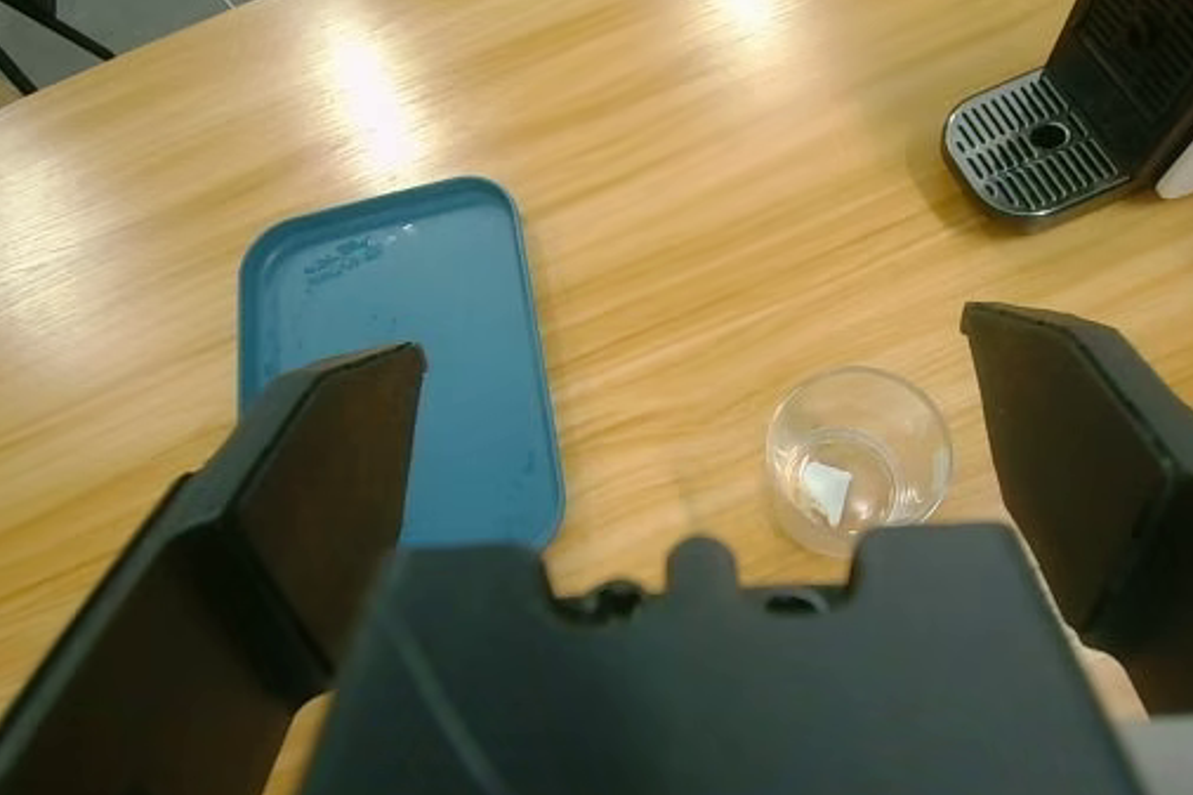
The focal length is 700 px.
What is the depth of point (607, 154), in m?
0.43
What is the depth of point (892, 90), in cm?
42.6
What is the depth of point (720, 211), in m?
0.41
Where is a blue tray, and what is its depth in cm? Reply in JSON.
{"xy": [420, 265], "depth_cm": 41.5}
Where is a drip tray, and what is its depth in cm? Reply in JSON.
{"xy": [1022, 149], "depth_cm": 37.7}
